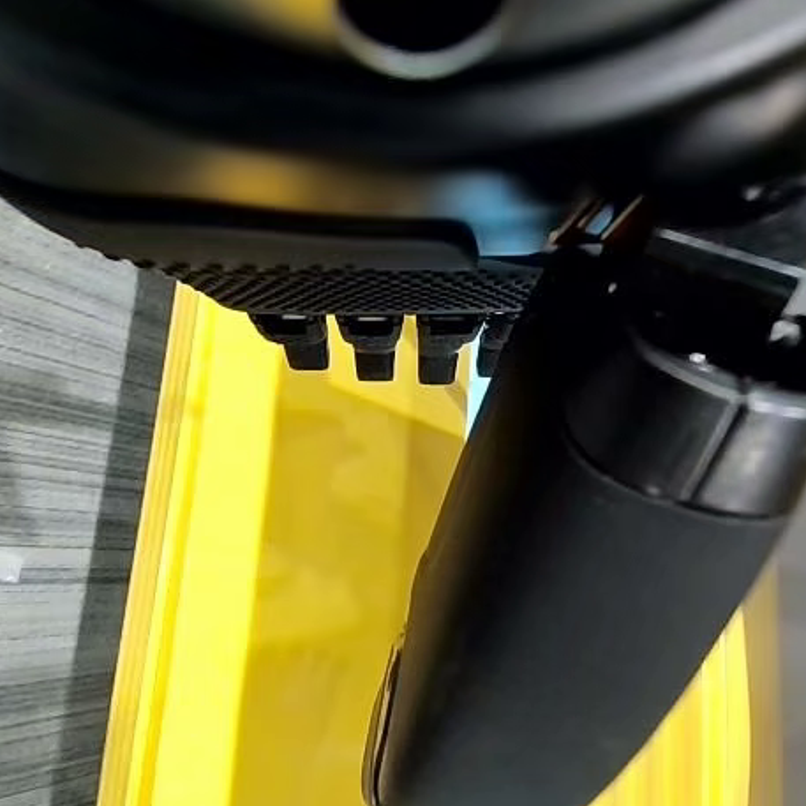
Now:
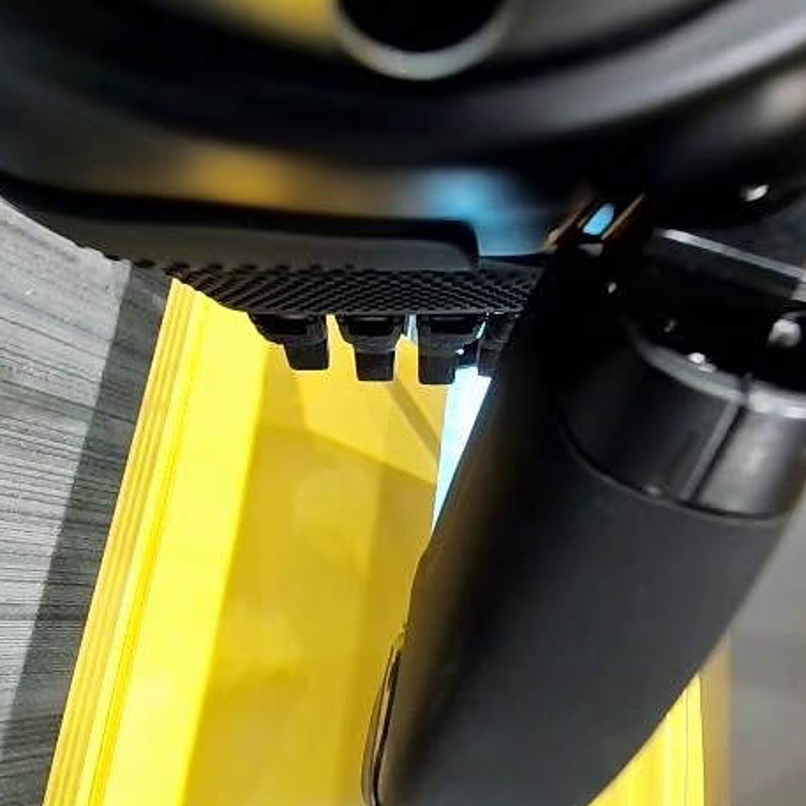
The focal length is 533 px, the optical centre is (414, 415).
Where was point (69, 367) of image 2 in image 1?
[95, 339]
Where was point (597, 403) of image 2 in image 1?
on the gripper
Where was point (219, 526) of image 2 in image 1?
[250, 484]
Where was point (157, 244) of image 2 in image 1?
on the gripper
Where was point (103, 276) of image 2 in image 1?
hidden
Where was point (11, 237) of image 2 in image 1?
hidden
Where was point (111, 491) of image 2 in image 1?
[147, 457]
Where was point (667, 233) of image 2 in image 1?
on the gripper
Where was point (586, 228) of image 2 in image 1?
on the gripper
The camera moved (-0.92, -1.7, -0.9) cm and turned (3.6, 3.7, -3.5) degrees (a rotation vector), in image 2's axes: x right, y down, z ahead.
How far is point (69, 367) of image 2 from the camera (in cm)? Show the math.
Same point in image 1: (95, 339)
Lens distortion: small
Without the rotation = (95, 339) rotated by (-3.6, -3.7, 3.5) degrees = (54, 349)
Parallax in y = 349 - 367 = -18 px
Pixels from centre = 349 - 415 = -66 px
Depth = (focal length × move down - pixels from centre × move ahead) / parallax = (533 × (-1.7) - (-66) × (-0.9)) / (-18) = (-906.1 - 59.4) / (-18) = -965.5 / (-18) = 53.6 cm
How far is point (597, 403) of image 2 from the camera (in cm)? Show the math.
Same point in image 1: it moves with the camera, so can't triangulate
Estimated depth ≈ 5.8 cm
